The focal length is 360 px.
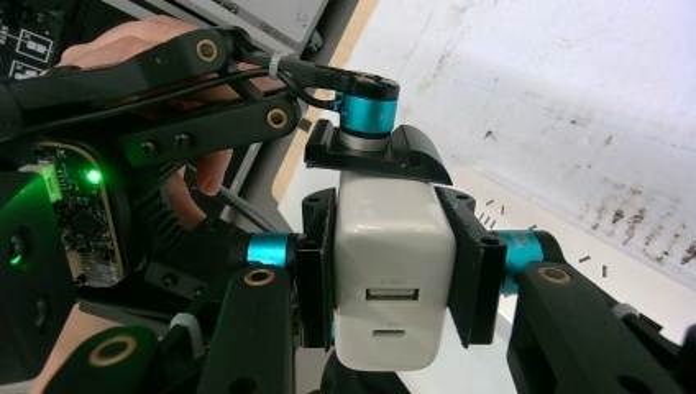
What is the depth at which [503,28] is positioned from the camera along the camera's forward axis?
0.369 meters

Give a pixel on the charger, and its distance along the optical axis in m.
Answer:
(394, 279), 0.086 m

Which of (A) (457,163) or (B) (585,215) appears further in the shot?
(A) (457,163)

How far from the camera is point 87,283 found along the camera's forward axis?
0.128 metres

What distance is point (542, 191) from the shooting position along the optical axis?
0.303 m

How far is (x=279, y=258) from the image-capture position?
84 mm

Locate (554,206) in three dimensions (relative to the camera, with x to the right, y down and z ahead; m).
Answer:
(0.170, 0.008, 0.293)

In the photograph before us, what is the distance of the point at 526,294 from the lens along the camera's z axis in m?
0.070

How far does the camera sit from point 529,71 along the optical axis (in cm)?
33.6

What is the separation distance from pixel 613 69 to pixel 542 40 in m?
0.074

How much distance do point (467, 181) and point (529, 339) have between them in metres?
0.270

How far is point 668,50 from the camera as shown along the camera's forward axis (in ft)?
0.852

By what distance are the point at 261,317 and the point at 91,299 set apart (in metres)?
0.108

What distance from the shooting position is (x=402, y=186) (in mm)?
98

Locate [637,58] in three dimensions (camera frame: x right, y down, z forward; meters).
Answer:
(0.223, -0.106, 0.273)

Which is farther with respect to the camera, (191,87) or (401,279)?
(191,87)

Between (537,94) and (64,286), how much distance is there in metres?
0.360

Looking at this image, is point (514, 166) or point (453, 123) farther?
point (453, 123)
